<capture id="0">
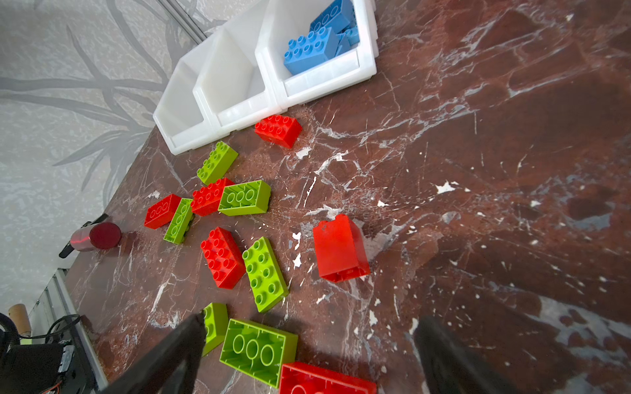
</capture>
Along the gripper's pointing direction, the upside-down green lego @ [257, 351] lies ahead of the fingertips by 0.05 metres.
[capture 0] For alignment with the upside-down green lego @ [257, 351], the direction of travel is left.
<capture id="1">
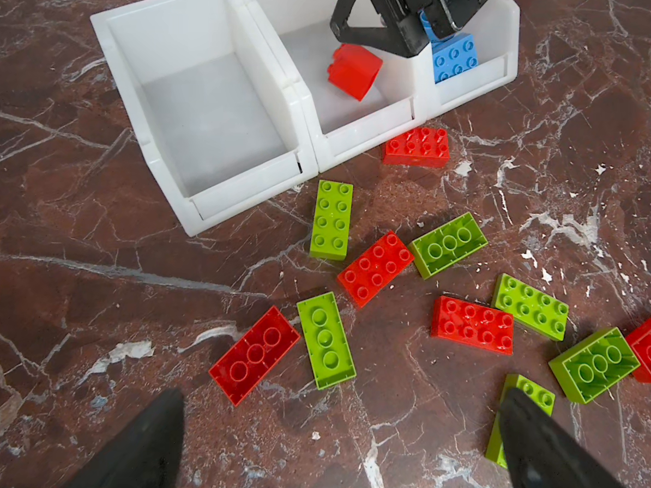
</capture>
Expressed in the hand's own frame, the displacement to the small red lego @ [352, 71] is 0.02 metres right, 0.03 metres up and 0.31 metres forward.
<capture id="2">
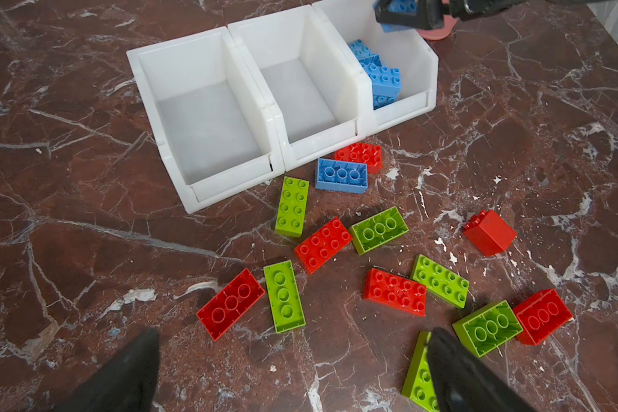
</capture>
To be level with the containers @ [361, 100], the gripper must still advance 0.30 metres.
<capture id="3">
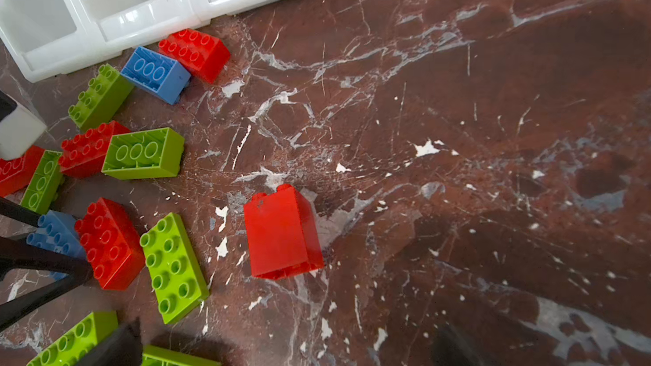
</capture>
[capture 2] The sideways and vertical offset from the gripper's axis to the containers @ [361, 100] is 0.09 metres right and 0.01 metres up.
